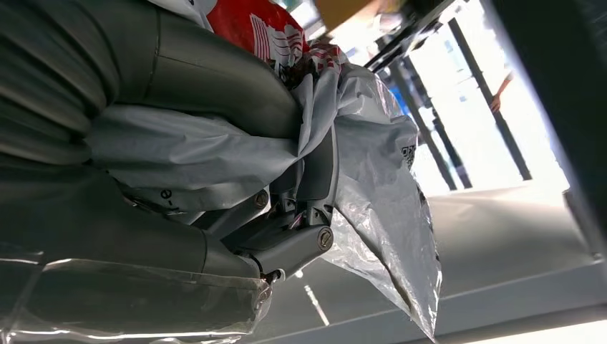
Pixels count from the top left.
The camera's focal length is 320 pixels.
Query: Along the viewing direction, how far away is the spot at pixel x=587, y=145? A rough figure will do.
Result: Approx. 24 cm
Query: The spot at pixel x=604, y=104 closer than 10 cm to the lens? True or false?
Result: False
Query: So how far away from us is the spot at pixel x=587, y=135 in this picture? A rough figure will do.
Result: Approx. 24 cm
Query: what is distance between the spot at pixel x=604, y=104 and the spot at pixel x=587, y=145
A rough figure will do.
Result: Approx. 3 cm
